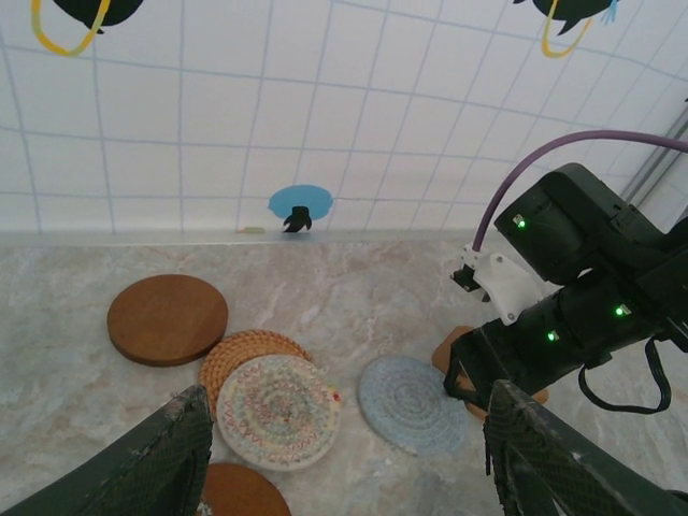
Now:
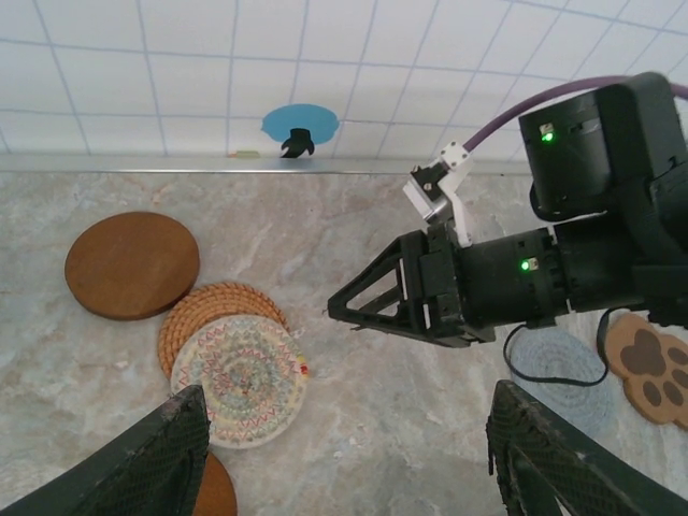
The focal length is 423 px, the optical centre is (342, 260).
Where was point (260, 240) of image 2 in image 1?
[278, 295]
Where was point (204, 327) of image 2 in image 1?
[240, 367]
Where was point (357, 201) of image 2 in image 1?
[356, 263]
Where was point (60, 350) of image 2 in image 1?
[106, 396]
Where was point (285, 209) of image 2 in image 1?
[295, 270]
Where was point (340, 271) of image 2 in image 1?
[351, 318]
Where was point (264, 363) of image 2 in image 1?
[300, 395]
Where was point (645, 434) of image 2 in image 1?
[639, 441]
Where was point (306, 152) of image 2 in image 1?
[305, 227]
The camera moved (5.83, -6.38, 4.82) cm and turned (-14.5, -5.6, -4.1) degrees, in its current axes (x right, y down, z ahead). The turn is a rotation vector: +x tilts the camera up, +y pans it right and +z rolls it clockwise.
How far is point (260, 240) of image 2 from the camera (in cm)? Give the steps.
Same point in image 1: (278, 295)
Lens distortion: small
Without the rotation = (278, 295) rotated by (14.5, 5.6, 4.1) degrees = (321, 184)
Parallax in x = 321 - 260 = 61 px
Pixels from centre = 321 - 342 = -21 px
Depth = (focal length · move right - pixels from centre · move ahead) / parallax = (423 · 5.83 - (-21) · 4.82) / 61 = (2466.09 - (-101.22)) / 61 = 2567.31 / 61 = 42.1 cm
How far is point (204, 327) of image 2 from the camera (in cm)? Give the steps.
Same point in image 1: (240, 367)
Lens distortion: small
Without the rotation = (240, 367) rotated by (14.5, 5.6, 4.1) degrees = (282, 251)
Parallax in x = 282 - 204 = 78 px
Pixels from centre = 282 - 342 = -60 px
Depth = (focal length · move right - pixels from centre · move ahead) / parallax = (423 · 5.83 - (-60) · 4.82) / 78 = (2466.09 - (-289.2)) / 78 = 2755.29 / 78 = 35.3 cm
